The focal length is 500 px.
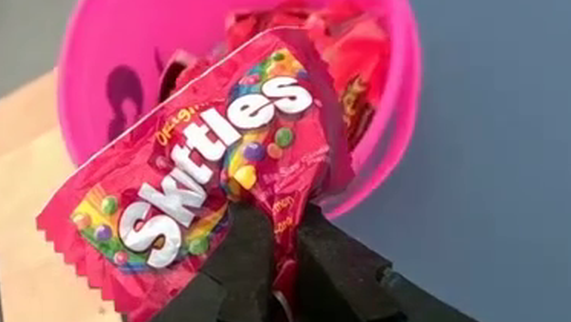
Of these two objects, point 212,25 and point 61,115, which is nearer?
point 61,115

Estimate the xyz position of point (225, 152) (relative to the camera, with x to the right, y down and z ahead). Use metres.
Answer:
(-0.013, -0.002, 0.107)

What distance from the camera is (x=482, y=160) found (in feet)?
0.851

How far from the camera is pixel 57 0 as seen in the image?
4.967ft

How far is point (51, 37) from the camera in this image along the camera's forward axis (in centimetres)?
149.7

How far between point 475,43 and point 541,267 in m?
0.115

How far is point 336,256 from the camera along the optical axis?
8.0 centimetres

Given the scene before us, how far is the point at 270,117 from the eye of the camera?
0.109m

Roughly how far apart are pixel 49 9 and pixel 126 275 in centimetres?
167.1

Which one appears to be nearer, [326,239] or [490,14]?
[326,239]

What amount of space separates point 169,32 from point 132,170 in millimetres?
164

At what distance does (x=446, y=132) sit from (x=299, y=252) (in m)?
0.198

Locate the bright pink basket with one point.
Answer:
[241, 40]

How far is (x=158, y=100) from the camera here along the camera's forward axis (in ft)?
0.851

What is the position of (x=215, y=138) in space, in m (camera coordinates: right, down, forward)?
(-0.016, -0.005, 0.108)

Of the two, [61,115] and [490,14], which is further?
[490,14]

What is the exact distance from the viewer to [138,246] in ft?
0.349

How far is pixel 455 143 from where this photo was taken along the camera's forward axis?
0.869 feet
